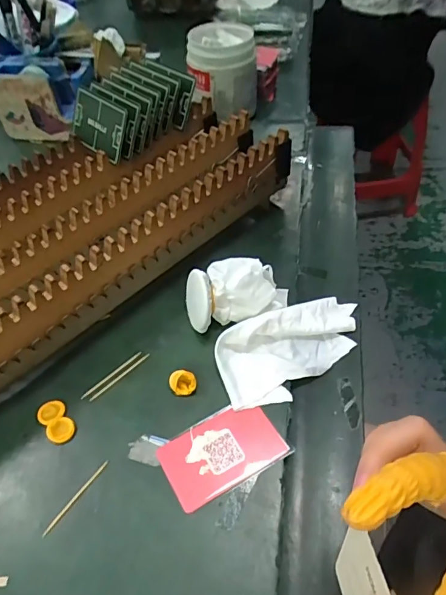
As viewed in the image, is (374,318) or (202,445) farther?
(374,318)

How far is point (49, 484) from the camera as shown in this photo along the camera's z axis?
1.015 feet

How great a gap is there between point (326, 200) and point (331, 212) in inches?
0.78

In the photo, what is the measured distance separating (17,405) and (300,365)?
236 mm

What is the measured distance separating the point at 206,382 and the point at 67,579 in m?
0.167

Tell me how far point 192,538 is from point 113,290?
0.691 feet

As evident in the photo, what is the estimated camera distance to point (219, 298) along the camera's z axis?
0.376m

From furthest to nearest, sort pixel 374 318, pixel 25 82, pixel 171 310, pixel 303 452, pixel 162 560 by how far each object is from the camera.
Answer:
pixel 374 318 > pixel 25 82 > pixel 171 310 > pixel 303 452 > pixel 162 560

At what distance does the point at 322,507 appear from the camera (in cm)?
29.4

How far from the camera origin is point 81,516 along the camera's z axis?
29.4 centimetres

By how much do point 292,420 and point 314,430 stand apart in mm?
18

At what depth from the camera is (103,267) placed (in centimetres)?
36.8

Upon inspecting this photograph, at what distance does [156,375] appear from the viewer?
1.206 ft

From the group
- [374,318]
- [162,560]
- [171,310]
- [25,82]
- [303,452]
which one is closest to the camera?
[162,560]

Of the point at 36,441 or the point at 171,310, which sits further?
the point at 171,310

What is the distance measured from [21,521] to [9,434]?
0.070 metres

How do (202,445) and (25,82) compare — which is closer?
(202,445)

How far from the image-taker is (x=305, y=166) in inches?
21.80

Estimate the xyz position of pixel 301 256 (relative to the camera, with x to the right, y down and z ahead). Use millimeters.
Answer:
(82, -41, 455)

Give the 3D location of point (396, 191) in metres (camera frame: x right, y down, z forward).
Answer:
(0.582, -0.349, 1.479)

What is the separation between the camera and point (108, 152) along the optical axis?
0.454 metres

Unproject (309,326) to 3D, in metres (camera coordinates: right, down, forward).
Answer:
(0.077, 0.026, 0.382)

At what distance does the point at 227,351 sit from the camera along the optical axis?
14.56 inches
